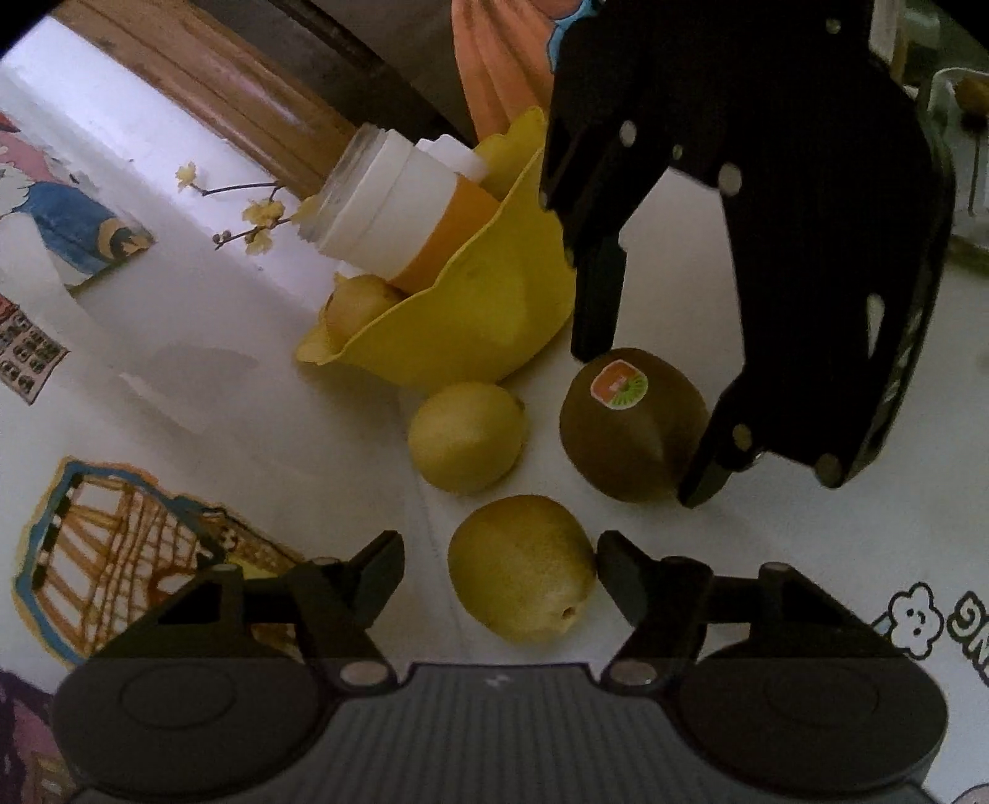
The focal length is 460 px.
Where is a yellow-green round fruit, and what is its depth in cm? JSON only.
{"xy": [520, 560], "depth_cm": 13.9}
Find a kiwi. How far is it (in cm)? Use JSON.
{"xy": [633, 420], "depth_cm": 15.1}
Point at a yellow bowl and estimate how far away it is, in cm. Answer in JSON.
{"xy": [499, 300], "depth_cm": 22.3}
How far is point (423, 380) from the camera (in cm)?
25.9
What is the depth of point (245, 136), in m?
0.268
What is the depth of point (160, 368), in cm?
16.1
